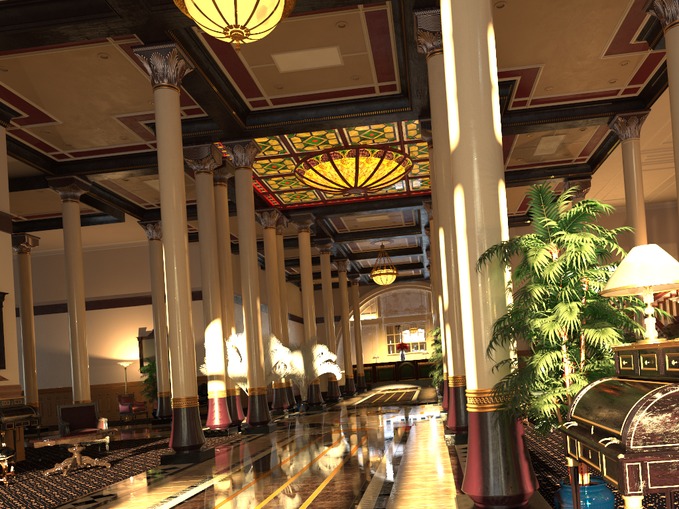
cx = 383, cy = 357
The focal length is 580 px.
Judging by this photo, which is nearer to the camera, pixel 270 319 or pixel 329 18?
pixel 329 18

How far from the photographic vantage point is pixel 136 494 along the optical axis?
599 cm

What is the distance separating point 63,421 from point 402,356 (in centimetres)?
2174

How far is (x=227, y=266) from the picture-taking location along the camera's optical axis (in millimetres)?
12514

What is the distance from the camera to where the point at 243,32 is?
5584 millimetres

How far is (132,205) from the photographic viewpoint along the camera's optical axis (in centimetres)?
1593

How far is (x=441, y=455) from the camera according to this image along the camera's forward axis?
693 cm

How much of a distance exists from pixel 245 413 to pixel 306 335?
340 cm

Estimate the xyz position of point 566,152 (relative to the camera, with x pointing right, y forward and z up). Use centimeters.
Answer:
(454, 1464, 521)

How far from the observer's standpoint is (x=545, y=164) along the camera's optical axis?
1543cm

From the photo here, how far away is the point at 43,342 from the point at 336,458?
17.8 m

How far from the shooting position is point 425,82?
32.2 feet

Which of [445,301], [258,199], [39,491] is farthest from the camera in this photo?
[258,199]

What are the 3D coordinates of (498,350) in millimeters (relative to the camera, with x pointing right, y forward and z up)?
(735, 3740, 45)

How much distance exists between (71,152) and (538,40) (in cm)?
961

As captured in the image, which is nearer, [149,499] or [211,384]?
[149,499]

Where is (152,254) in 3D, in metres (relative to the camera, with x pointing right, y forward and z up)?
(-6.79, 16.71, 2.99)

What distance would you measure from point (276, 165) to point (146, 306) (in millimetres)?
9215

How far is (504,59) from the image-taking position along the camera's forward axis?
984cm

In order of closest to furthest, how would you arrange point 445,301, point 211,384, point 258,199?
point 445,301 < point 211,384 < point 258,199

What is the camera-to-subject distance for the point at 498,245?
3563 mm

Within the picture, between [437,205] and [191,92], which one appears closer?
[437,205]

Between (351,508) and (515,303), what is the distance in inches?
83.7
